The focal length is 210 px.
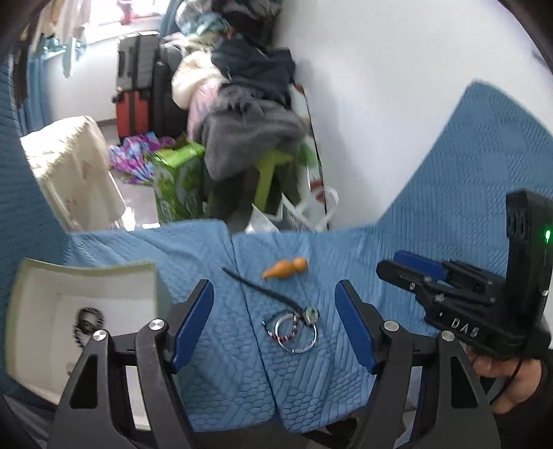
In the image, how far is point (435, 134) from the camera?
0.39 metres

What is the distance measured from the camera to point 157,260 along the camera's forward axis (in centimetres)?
31.1

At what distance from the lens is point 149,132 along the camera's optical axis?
114.3 centimetres

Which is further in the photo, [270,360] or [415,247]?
[415,247]

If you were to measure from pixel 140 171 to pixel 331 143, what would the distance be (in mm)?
978

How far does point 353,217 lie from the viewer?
2.413ft

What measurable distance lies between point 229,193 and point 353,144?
19.83 inches

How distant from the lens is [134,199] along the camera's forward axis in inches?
35.51

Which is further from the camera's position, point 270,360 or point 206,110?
point 206,110

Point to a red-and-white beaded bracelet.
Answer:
(283, 329)

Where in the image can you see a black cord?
(255, 287)

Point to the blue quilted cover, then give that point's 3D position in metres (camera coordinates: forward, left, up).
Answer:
(449, 180), at (0.323, -0.368, 0.100)

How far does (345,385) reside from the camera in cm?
23.3

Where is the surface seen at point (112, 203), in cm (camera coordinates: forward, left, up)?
(57.2, 55.2, 8.3)

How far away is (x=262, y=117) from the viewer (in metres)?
0.56

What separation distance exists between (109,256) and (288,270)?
318 mm

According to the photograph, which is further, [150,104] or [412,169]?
[150,104]

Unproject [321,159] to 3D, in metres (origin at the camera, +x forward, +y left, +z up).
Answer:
(0.820, -0.196, 0.279)

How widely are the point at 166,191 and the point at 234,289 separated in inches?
20.65

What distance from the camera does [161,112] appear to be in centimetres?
104.4
